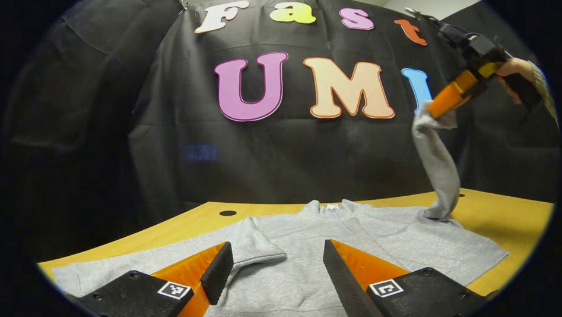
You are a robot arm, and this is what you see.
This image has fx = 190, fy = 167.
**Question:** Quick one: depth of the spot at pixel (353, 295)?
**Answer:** 2.6 in.

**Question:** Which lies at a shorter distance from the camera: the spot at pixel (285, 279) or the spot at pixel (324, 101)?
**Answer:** The spot at pixel (285, 279).

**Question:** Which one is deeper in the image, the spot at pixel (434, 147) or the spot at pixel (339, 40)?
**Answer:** The spot at pixel (339, 40).

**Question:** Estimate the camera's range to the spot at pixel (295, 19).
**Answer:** 26.4 in.

